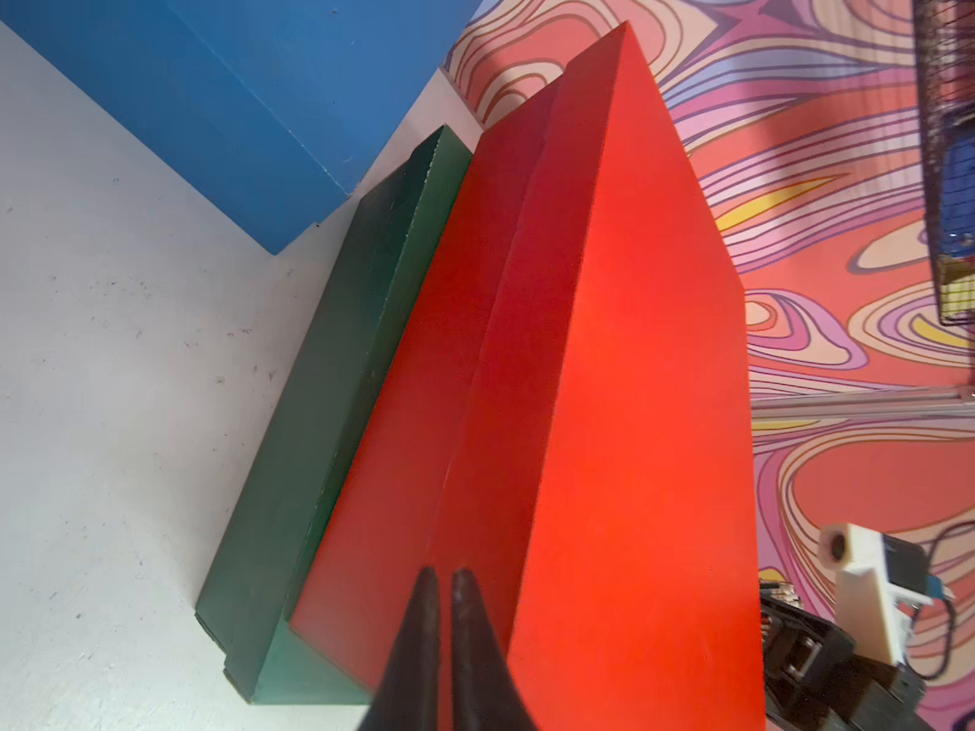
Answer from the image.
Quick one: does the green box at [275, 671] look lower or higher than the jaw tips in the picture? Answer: Lower.
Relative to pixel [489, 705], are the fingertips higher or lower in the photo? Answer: Higher.
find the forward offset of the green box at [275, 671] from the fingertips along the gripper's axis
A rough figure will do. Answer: 4 cm.
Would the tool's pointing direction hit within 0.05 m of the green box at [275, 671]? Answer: No.
